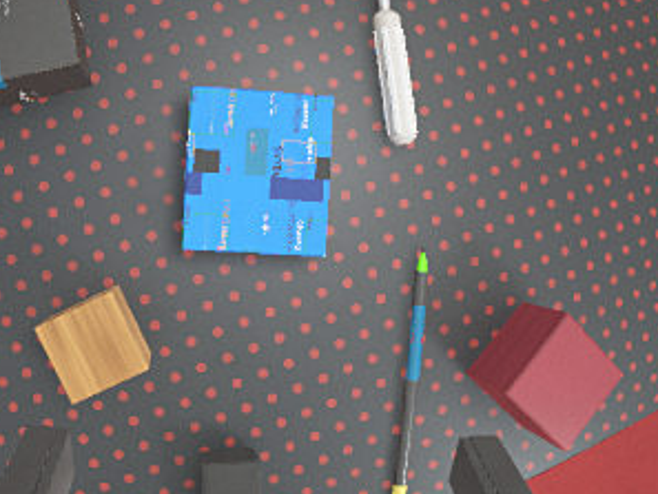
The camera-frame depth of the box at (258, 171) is 312 mm.
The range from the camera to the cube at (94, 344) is 287 mm.
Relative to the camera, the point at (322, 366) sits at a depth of 349 mm.
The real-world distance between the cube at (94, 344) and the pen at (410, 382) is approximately 161 mm.
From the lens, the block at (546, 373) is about 322 mm away.
